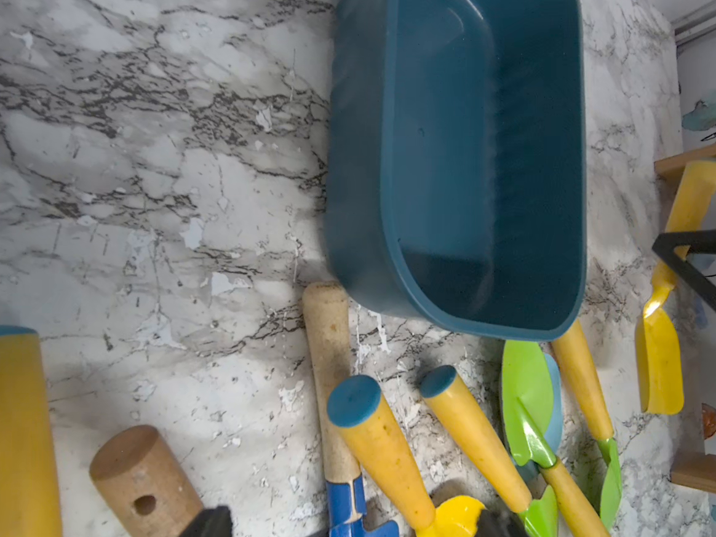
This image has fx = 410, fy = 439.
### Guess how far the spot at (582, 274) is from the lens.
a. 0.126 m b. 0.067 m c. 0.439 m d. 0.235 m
d.

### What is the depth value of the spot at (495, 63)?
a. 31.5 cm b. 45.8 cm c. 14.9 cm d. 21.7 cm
a.

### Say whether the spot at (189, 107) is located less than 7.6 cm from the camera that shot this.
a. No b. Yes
a.

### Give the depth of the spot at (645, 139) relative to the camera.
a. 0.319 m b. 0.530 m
b.

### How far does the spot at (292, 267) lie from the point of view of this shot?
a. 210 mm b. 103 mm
a.

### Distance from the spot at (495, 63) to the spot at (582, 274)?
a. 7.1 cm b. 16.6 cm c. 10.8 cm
b.

